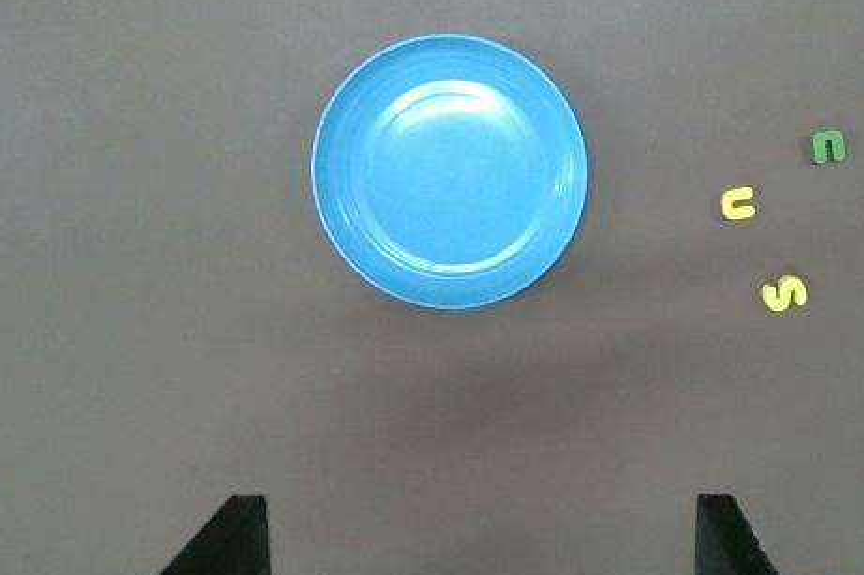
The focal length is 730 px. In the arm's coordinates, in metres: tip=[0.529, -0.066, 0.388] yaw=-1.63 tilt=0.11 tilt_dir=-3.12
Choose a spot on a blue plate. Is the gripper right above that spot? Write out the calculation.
Blue plate: at (446, 152)
Going straight down, the gripper lands at: (512, 221)
Offset right in the image ≈ -0.046 m
Offset up in the image ≈ 0.051 m
Image right, in the arm's axes = (cos(yaw), sin(yaw)) = (cos(-1.63), sin(-1.63)) = (-0.059, -0.998)
Image up, in the arm's axes = (-sin(yaw), cos(yaw)) = (0.998, -0.059)
Move = offset right × image right + offset up × image up = -0.046 × (-0.059, -0.998) + 0.051 × (0.998, -0.059) = (0.054, 0.043) m
New position = tip + move = (0.529, -0.066) + (0.054, 0.043) = (0.583, -0.023) m
Distance to move = √(0.054² + 0.043²) = 0.069 m
Lined up (within 0.02 m)? 0.069 ≥ 0.02, so no
